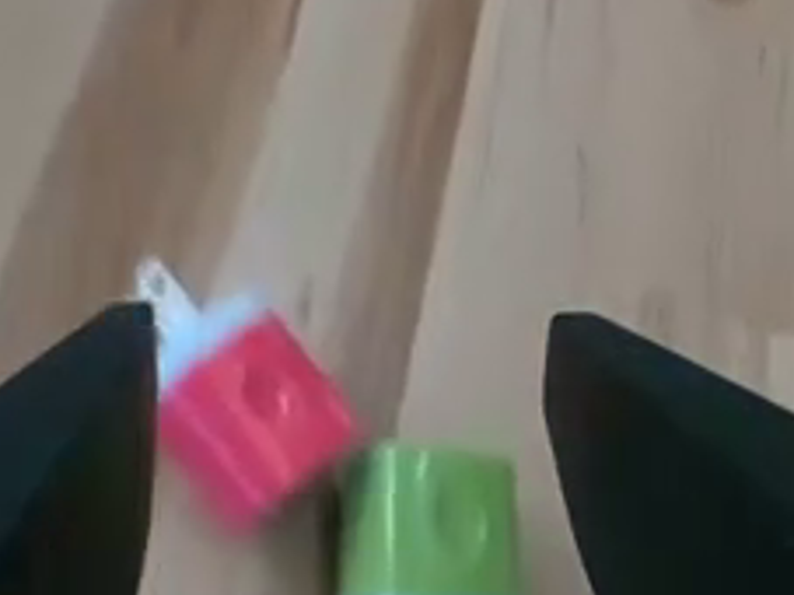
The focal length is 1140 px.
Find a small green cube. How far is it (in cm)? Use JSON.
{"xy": [428, 551], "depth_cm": 19.9}
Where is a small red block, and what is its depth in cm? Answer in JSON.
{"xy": [250, 425], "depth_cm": 20.7}
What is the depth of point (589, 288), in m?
0.263
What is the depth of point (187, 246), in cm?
25.4
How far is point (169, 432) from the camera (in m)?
0.211
